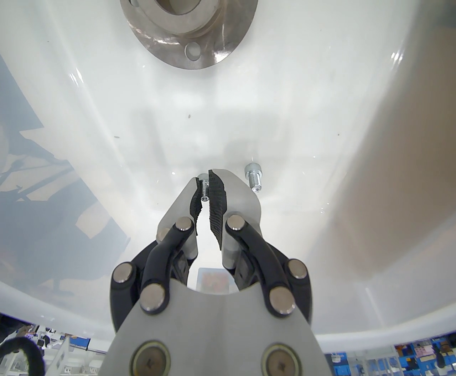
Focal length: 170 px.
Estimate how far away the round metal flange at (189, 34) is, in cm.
7.5
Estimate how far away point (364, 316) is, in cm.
9.8
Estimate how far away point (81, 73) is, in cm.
9.1
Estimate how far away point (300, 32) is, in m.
0.073
